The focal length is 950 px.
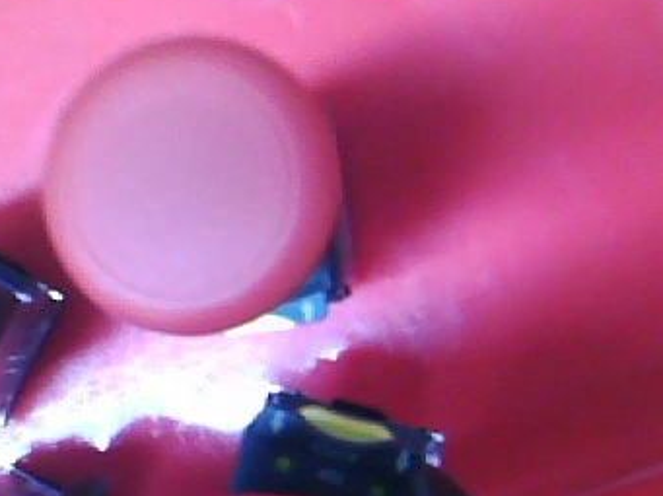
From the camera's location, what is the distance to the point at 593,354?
0.621ft

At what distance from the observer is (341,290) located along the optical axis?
0.172 meters

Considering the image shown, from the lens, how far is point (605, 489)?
7.34 inches

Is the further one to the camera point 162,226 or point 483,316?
point 483,316

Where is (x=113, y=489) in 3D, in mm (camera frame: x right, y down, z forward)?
(-45, 50, 196)

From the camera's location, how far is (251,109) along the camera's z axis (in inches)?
4.75

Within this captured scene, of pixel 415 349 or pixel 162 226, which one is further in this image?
pixel 415 349

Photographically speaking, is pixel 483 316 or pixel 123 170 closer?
pixel 123 170

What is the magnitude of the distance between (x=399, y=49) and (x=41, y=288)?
8.6cm

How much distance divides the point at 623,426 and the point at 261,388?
0.070m

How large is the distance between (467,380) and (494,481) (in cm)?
2.0

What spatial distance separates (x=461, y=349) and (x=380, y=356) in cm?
1.6

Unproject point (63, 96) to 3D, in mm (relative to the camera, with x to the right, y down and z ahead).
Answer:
(-57, -32, 200)

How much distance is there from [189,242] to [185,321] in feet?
0.034

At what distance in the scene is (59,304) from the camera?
19.4 cm

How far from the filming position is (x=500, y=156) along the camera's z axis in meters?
0.193

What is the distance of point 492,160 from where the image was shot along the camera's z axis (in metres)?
0.193

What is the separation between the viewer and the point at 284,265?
0.119 meters

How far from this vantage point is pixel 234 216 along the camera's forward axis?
0.119 metres

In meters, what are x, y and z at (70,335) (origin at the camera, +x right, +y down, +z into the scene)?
(-0.055, 0.018, 0.198)
